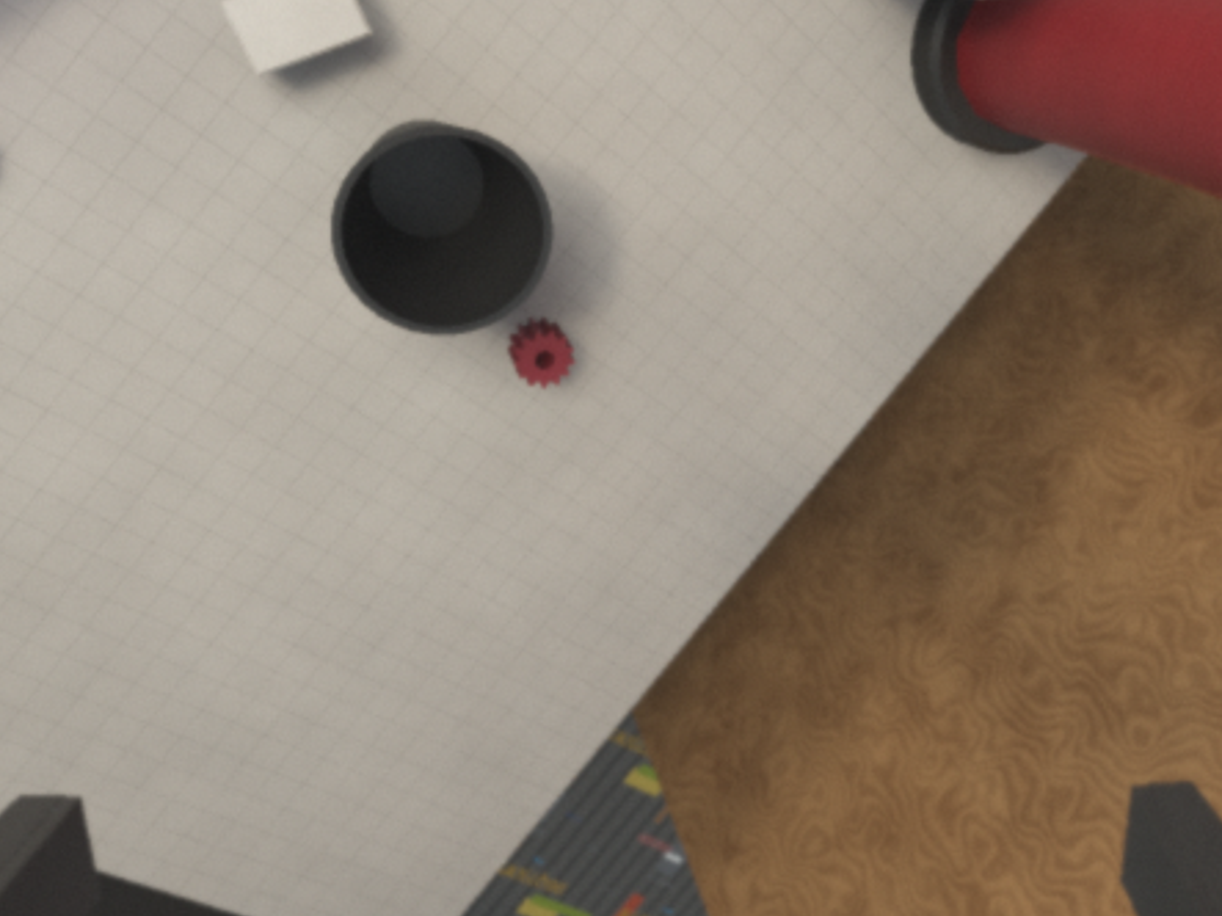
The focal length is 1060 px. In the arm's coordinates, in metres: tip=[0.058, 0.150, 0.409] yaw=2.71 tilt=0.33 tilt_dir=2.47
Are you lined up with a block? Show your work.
Block: at (296, 17)
Going straight down, the gripper lands at: (406, 156)
Error right in the picture ≈ -0.031 m
Error up in the picture ≈ 0.052 m
Picture right, in the arm's axes = (cos(yaw), sin(yaw)) = (cos(2.71), sin(2.71)) = (-0.908, 0.418)
Picture up, in the arm's axes = (-sin(yaw), cos(yaw)) = (-0.418, -0.908)
Move = error right · picture right + error up · picture up = -0.031 · (-0.908, 0.418) + 0.052 · (-0.418, -0.908) = (0.006, -0.060) m
Target = tip + move = (0.058, 0.150) + (0.006, -0.060) = (0.064, 0.090) m
Length of the move = √(0.006² + (-0.060)²) = 0.060 m
Lined up (within 0.02 m)? 0.060 ≥ 0.02, so no
